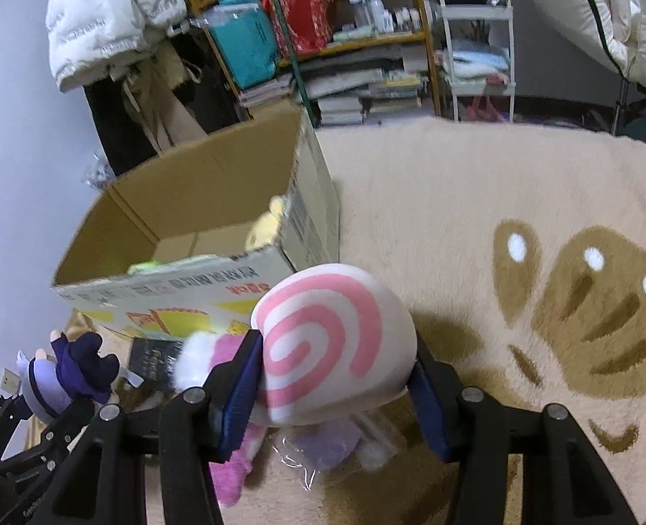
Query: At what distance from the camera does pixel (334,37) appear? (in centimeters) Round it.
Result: 77
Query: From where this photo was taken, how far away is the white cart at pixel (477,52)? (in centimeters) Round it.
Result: 63
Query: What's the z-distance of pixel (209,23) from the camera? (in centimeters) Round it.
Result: 65
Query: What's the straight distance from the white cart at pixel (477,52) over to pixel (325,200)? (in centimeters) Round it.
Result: 81
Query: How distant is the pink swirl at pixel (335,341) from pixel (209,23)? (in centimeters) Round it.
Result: 99
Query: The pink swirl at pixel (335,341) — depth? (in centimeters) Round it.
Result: 10
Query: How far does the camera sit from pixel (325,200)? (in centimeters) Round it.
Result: 23
